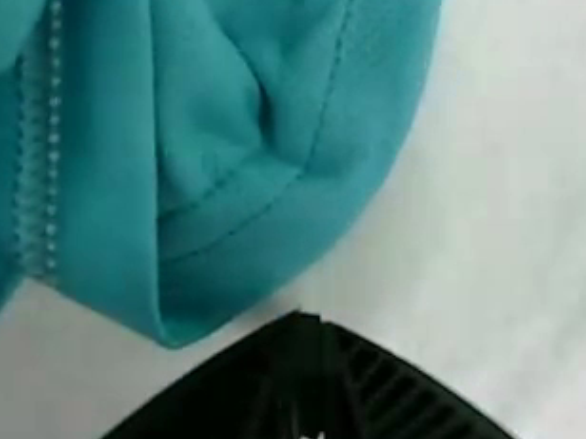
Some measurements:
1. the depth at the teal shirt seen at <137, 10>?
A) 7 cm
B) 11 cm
B) 11 cm
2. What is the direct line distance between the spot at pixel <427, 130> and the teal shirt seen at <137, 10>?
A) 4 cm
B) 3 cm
A) 4 cm
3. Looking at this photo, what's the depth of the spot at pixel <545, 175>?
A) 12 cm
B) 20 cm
A) 12 cm
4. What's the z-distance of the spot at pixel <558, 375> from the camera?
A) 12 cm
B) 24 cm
A) 12 cm
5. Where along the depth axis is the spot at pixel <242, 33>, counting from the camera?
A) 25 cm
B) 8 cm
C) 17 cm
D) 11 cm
D) 11 cm
